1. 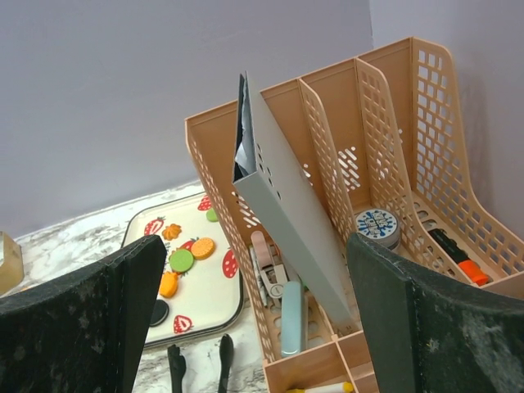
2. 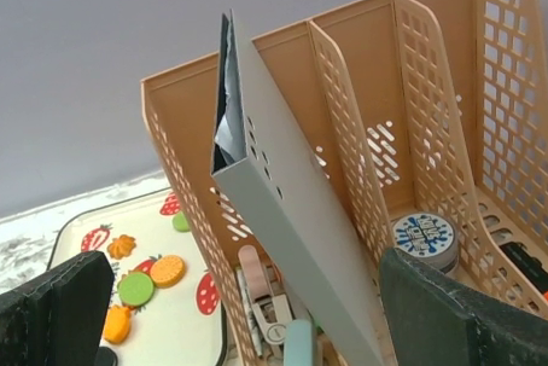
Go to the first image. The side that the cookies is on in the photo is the left.
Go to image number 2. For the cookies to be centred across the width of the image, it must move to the right.
